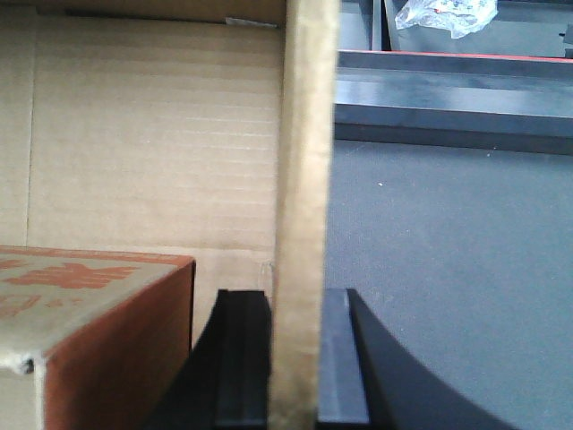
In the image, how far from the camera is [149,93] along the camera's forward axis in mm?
259

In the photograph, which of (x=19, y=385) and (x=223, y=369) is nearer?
(x=223, y=369)

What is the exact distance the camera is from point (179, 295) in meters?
0.211

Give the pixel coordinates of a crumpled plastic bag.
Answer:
(443, 16)

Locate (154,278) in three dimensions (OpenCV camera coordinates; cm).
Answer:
(-5.1, 3.0, 17.3)

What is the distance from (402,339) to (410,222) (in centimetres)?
19.7

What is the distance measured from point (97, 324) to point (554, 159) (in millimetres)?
847

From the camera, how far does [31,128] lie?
260mm

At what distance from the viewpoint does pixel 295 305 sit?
2.71 inches

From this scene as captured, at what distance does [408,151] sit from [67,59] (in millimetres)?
630

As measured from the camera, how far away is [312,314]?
6.9 centimetres

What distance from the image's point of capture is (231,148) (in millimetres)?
257

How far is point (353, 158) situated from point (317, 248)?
2.346 feet

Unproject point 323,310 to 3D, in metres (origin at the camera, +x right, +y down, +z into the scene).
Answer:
(0.008, 0.023, 0.094)

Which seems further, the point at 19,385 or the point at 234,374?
the point at 19,385

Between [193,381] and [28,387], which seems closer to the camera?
[193,381]

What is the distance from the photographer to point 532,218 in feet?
2.225

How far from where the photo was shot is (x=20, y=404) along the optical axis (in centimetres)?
18.1
